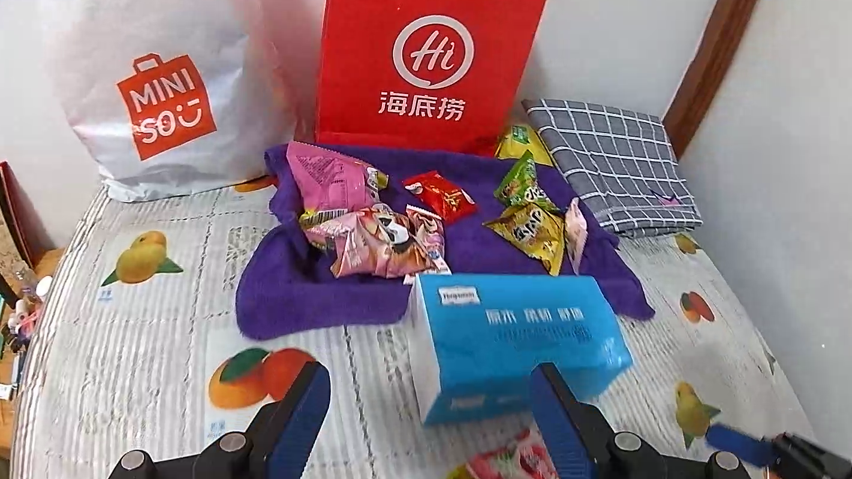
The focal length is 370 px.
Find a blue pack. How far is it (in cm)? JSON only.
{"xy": [481, 332], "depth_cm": 22.4}
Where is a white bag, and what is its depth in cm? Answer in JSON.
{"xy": [164, 66], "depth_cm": 21.9}
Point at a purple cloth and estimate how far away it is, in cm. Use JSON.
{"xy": [287, 291], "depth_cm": 24.1}
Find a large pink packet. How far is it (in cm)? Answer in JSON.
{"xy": [334, 180], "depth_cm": 30.3}
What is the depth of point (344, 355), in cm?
25.8
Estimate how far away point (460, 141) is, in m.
0.42
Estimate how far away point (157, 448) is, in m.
0.17
